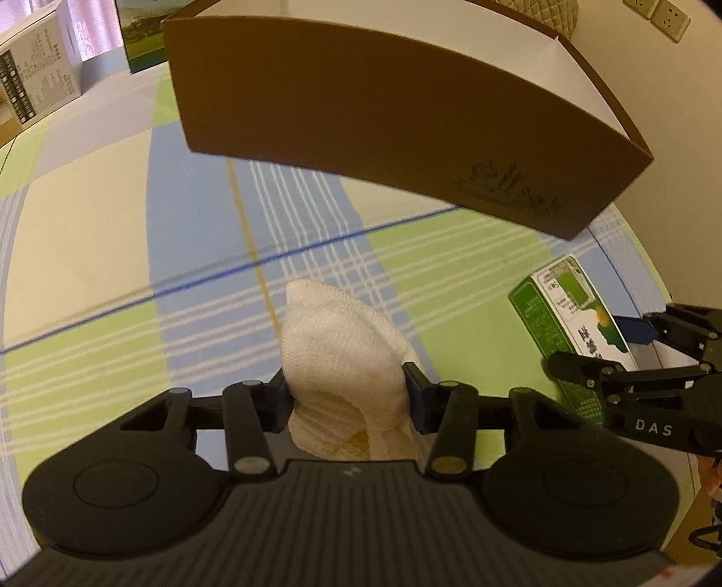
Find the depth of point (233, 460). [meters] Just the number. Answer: 0.061
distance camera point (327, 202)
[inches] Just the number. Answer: 9.1
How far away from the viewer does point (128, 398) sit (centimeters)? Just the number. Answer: 15.5
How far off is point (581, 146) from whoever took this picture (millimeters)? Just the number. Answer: 167
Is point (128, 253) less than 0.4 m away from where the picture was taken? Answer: yep
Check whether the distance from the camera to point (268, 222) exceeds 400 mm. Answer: nope
